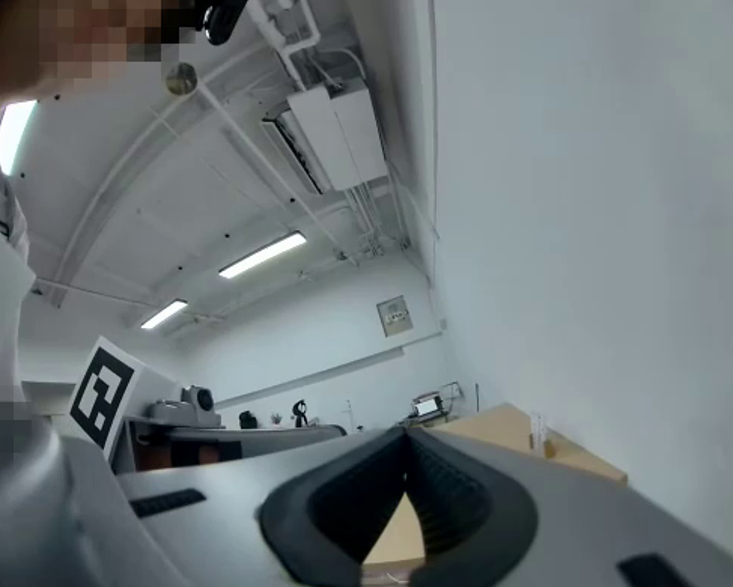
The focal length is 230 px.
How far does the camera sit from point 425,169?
1.372 meters

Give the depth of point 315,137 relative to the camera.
1.549 meters

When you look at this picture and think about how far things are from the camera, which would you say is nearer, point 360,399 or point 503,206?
Point 503,206

